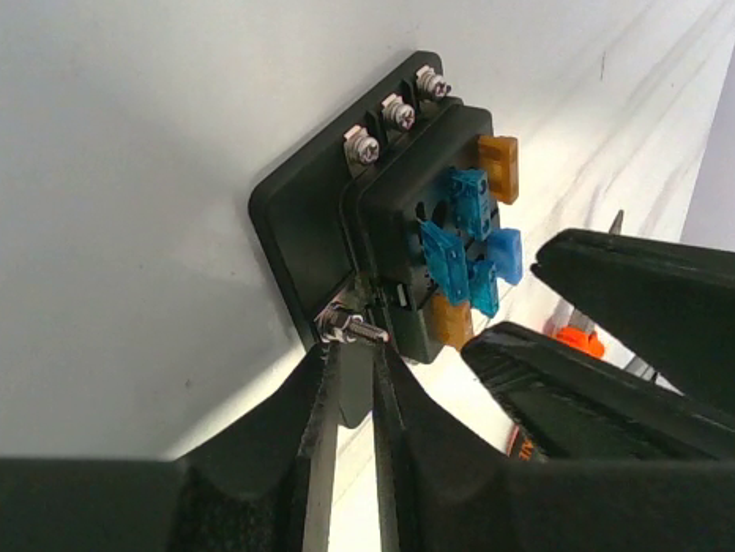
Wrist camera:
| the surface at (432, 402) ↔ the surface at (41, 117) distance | 7.6 cm |
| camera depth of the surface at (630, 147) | 35.6 cm |
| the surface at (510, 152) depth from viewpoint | 15.3 cm |
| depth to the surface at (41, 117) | 9.0 cm |
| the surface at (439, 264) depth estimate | 14.5 cm |
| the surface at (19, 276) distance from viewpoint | 9.4 cm |
